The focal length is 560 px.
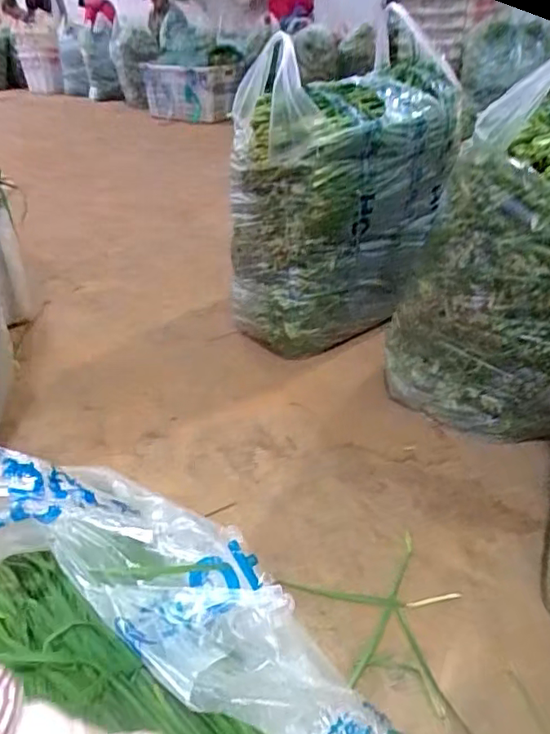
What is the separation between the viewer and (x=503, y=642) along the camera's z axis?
28.76 inches

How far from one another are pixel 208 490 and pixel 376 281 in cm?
65.6

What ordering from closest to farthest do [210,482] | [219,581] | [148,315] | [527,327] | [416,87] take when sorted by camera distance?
[219,581]
[527,327]
[210,482]
[416,87]
[148,315]

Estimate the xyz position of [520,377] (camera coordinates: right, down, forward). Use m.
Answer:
(0.418, 0.018, 0.960)

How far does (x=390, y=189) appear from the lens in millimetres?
1176

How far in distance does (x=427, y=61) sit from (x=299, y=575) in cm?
104.6

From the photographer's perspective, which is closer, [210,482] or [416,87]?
[210,482]

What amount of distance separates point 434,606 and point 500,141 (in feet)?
2.13

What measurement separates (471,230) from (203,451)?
61.6 cm

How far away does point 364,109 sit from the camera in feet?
3.55

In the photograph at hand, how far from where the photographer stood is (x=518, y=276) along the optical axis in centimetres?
86.9

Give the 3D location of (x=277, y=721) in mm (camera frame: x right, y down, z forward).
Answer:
(2, 249, 395)

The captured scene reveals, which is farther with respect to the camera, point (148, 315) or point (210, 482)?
point (148, 315)

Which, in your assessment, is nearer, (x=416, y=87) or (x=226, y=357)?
(x=416, y=87)

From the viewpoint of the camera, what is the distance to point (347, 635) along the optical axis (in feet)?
2.48

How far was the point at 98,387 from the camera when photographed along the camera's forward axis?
1.26m

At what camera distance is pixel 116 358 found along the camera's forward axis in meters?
1.40

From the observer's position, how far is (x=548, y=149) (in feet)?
2.58

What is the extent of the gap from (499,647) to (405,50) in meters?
1.15

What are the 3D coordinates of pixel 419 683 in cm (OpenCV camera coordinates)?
(17.8, 38.8, 69.1)

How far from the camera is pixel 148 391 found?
1.25 meters

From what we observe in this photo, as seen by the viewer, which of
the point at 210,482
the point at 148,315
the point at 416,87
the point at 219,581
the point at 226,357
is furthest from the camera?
the point at 148,315

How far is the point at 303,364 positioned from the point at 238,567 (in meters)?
0.87
